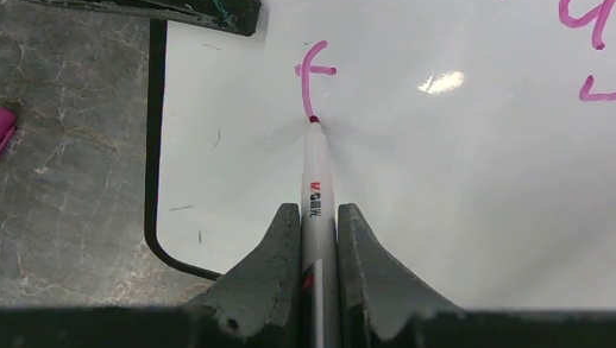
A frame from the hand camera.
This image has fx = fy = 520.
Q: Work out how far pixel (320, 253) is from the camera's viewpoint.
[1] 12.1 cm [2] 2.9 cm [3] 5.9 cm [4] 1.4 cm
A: 1
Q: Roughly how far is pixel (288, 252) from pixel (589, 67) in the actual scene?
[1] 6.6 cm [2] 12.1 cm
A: 2
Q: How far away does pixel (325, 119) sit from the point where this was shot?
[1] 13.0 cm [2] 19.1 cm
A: 2
